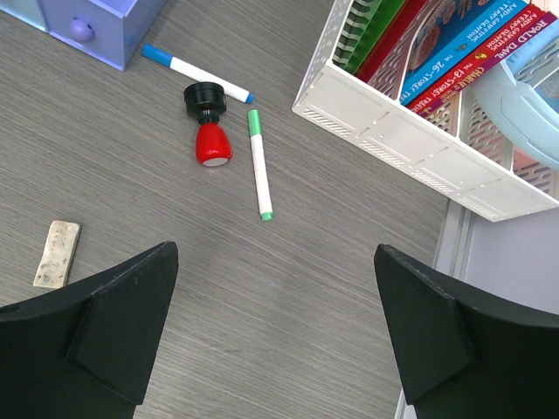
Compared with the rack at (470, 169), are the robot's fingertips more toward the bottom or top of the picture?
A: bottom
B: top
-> A
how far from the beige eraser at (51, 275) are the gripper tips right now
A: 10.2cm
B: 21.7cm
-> B
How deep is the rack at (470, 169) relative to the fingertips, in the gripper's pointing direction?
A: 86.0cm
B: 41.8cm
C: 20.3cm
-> C
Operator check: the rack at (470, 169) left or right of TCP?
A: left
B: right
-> B
